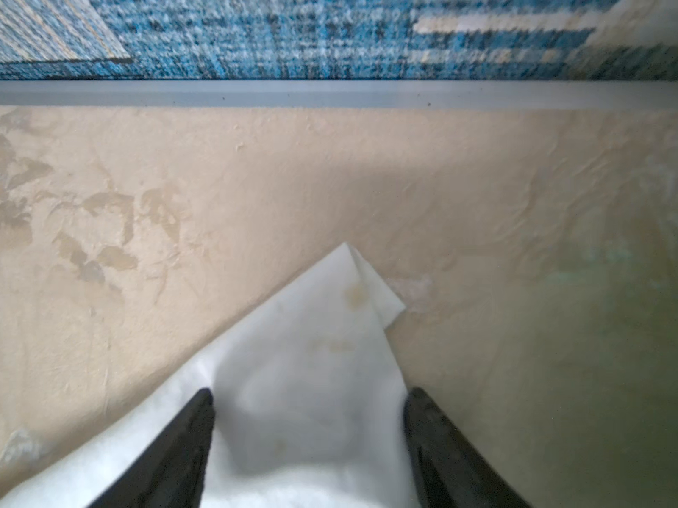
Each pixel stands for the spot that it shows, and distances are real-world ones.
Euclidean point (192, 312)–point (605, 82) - 20 centimetres
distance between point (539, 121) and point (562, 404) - 9 centimetres
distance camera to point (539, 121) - 12 centimetres
